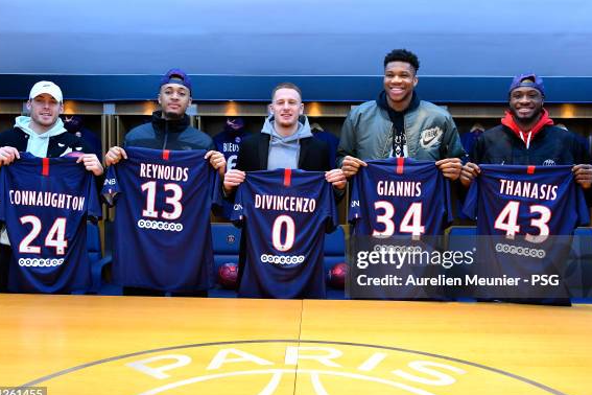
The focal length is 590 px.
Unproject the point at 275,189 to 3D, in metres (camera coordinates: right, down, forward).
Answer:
(-0.12, -0.04, 3.34)

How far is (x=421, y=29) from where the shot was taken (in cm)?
709

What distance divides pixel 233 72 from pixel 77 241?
4.24 metres

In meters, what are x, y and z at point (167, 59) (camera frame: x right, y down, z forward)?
(-1.56, -1.68, 7.18)

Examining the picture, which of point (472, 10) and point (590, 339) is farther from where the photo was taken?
point (472, 10)

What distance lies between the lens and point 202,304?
2991mm

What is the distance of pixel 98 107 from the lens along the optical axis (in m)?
6.69

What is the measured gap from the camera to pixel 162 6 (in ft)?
23.3

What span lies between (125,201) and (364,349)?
70.2 inches

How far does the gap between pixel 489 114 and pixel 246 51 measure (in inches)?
116

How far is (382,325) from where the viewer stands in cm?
260

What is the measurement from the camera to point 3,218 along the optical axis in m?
3.26

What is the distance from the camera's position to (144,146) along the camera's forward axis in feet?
11.5

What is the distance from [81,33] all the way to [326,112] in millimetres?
3154

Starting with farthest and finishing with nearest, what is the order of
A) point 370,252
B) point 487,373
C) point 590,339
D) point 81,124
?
point 81,124, point 370,252, point 590,339, point 487,373

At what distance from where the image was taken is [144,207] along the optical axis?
3.38 m

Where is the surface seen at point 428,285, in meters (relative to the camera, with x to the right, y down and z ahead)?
(0.74, 0.49, 3.32)

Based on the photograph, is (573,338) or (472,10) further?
(472,10)

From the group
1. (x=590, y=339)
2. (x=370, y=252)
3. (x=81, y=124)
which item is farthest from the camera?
(x=81, y=124)

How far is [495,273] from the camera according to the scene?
3.35 meters

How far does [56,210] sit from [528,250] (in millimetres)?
2677

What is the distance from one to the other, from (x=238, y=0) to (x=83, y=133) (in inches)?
95.2

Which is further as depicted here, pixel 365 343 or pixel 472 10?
pixel 472 10
